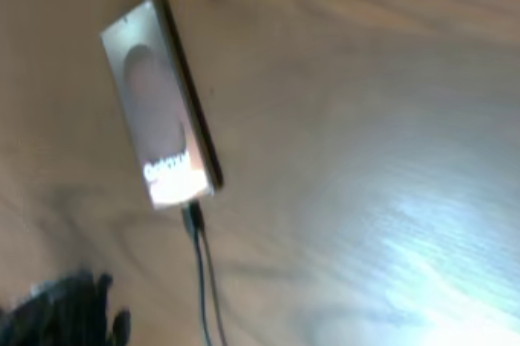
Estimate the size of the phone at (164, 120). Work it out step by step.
Actual size ≈ 16.3 cm
Edges: (131, 11), (190, 202)
Size in the image = √((190 - 131)² + (202 - 11)²) = 200 px
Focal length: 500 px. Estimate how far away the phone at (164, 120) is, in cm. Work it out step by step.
Distance from the camera = focal length × actual size / size in the image = 500 × 16.3 / 200 = 40.8 cm
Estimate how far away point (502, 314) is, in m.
0.297
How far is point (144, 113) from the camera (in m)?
0.414
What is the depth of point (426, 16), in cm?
30.0
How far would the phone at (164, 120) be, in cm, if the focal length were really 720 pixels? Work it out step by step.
Distance from the camera = focal length × actual size / size in the image = 720 × 16.3 / 200 = 58.7 cm
